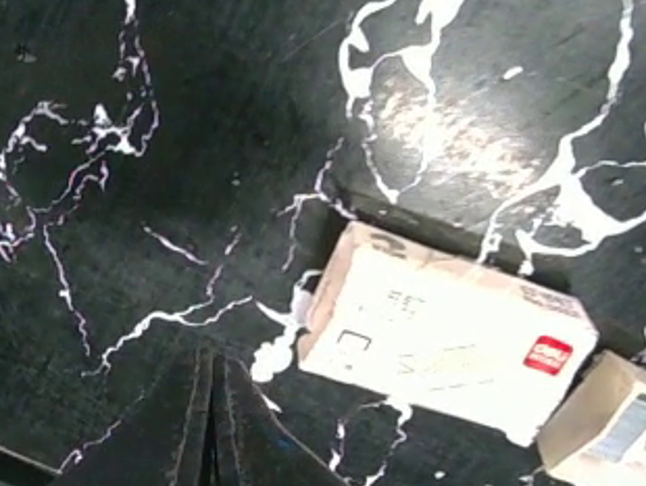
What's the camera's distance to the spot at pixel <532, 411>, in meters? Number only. 0.181
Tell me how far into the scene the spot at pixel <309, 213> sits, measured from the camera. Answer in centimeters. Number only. 17.8
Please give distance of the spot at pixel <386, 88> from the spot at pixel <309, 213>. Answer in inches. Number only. 1.2
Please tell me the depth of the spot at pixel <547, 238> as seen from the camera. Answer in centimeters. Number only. 18.2
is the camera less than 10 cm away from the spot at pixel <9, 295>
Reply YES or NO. NO
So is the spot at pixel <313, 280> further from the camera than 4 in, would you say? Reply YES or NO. YES
